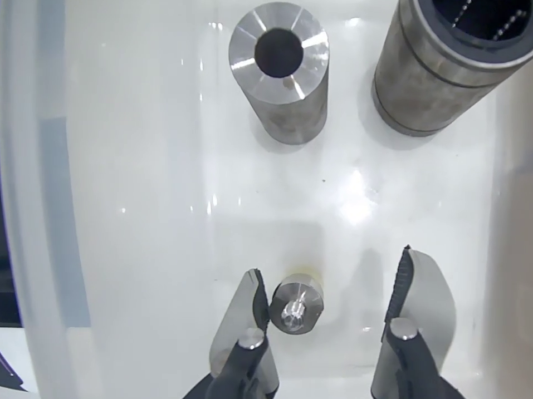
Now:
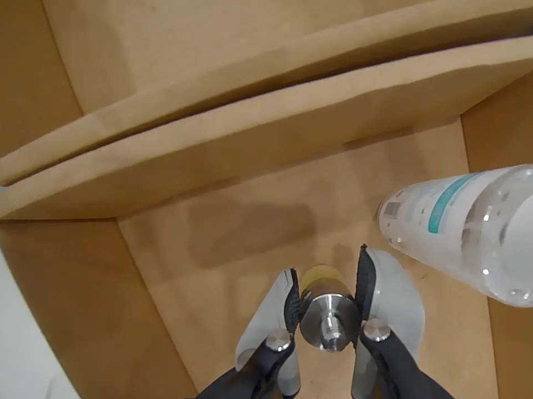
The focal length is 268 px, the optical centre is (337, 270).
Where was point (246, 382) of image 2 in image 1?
on the gripper
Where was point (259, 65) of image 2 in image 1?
out of view
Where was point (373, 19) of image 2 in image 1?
out of view
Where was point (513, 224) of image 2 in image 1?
out of view
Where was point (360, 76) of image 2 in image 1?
out of view
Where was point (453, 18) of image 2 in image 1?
out of view
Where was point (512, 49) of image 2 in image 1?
out of view
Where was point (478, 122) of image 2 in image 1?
out of view
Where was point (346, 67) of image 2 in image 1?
out of view
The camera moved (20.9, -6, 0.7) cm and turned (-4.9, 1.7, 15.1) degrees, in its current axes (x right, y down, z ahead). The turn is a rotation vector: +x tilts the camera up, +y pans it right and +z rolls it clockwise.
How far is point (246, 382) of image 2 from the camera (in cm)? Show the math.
Same point in image 1: it moves with the camera, so can't triangulate
Depth ≈ 7.5 cm
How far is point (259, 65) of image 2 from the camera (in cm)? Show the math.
Same point in image 1: out of view, so can't triangulate
Depth ≈ 7.8 cm
